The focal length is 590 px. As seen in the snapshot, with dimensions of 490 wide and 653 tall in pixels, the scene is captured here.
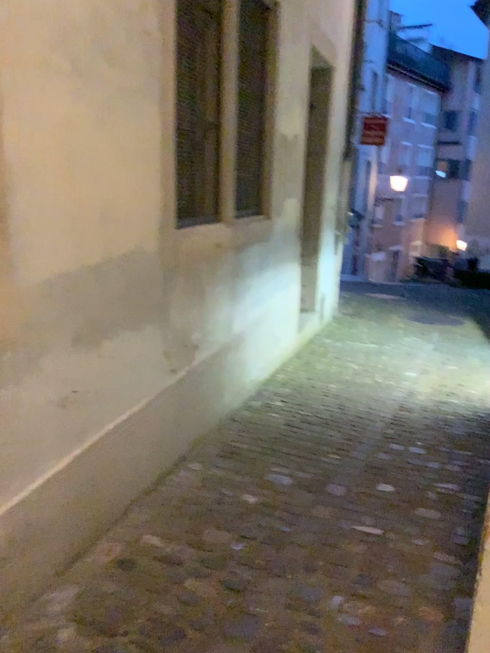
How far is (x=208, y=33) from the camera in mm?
2797

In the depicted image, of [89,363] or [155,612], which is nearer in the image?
[155,612]

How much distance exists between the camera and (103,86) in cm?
182

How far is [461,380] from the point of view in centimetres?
448

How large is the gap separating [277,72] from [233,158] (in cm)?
108

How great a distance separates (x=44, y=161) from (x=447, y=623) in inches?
68.7

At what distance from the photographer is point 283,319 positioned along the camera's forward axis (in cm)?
474

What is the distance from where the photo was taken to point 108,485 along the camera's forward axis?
6.95 ft

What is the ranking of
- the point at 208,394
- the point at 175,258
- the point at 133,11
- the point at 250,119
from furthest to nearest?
the point at 250,119
the point at 208,394
the point at 175,258
the point at 133,11

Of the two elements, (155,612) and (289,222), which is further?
(289,222)

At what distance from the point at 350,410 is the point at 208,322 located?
1.17 metres

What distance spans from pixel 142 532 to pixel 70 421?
0.55 m

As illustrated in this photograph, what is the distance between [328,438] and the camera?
3.16 metres

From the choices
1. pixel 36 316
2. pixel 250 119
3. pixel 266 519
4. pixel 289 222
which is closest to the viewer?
pixel 36 316

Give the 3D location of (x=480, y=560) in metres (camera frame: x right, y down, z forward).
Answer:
(0.30, 0.29, 0.74)

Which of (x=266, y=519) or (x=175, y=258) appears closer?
(x=266, y=519)

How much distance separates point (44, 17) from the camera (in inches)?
59.3

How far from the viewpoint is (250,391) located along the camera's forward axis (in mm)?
3888

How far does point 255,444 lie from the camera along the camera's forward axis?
3.04m

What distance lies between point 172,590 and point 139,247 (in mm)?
1184

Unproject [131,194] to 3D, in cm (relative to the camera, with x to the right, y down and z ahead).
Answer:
(-40, -47, 208)

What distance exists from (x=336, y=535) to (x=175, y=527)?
598 millimetres

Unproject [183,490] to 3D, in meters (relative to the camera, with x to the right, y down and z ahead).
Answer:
(-0.26, 0.69, 2.47)
